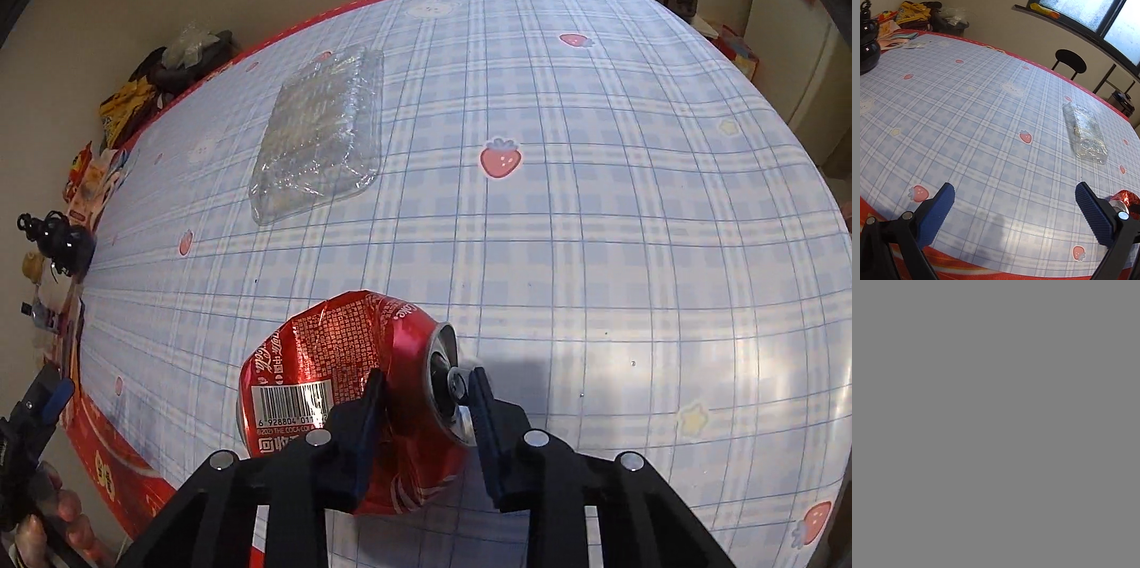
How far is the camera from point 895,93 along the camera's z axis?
0.875 ft

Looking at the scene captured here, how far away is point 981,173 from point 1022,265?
0.147m

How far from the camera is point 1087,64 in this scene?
111.6cm

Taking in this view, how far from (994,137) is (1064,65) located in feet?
4.303

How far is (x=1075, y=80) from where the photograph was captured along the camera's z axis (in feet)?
4.197

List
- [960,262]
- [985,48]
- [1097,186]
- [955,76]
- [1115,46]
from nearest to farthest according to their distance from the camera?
1. [960,262]
2. [1097,186]
3. [955,76]
4. [985,48]
5. [1115,46]

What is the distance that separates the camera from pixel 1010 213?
0.194m

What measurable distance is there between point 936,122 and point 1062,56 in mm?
1008

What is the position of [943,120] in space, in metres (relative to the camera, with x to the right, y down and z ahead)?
(-0.103, -0.036, 0.260)

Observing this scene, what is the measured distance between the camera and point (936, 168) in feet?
0.674

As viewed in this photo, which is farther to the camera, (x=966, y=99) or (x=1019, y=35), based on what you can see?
(x=1019, y=35)

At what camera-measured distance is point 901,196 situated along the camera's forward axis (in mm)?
165

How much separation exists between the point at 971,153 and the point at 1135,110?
204.6 cm

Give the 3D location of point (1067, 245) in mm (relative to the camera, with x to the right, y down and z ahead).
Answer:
(100, 165, 174)

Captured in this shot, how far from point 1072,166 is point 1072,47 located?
1250 mm

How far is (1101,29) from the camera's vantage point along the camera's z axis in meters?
0.893

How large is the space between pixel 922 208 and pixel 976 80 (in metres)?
0.343

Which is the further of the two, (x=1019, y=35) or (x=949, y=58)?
(x=1019, y=35)

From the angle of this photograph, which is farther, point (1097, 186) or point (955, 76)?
point (955, 76)

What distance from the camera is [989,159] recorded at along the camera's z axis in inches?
9.35

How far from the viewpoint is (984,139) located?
25.8 centimetres

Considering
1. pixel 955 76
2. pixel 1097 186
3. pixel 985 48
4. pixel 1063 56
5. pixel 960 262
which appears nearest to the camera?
pixel 960 262

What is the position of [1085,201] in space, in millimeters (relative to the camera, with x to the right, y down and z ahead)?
(58, 42, 86)
